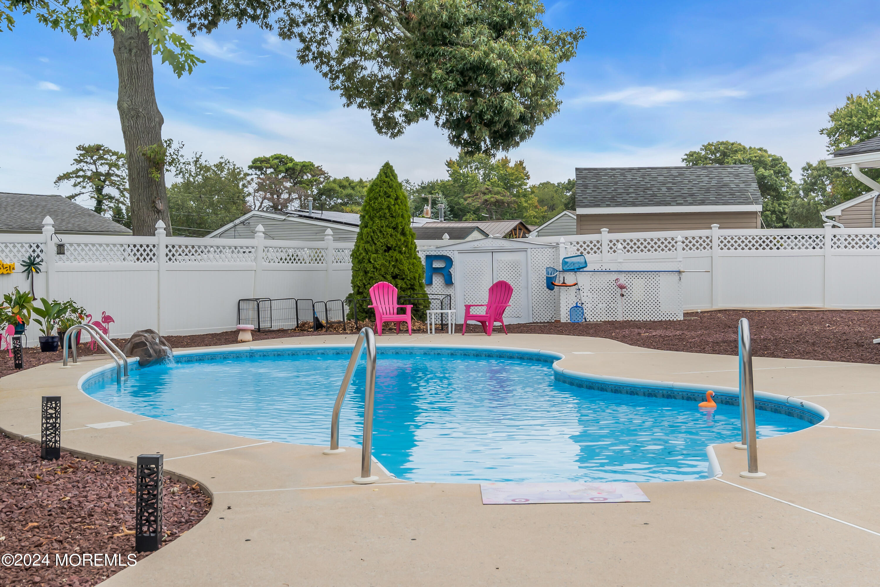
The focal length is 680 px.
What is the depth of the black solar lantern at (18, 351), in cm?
771.1
